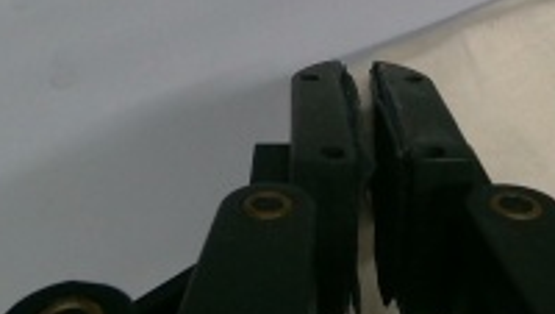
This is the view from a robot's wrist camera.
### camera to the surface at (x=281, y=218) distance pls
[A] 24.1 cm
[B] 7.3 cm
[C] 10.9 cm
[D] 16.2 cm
B

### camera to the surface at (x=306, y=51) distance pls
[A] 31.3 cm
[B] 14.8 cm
B

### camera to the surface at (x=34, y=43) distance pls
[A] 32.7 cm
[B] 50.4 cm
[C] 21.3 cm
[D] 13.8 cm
D

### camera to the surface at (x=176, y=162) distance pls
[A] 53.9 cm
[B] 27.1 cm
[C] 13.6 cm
C

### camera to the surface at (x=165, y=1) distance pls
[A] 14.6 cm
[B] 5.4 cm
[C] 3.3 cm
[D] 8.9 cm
A

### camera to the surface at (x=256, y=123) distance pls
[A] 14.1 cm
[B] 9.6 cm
A

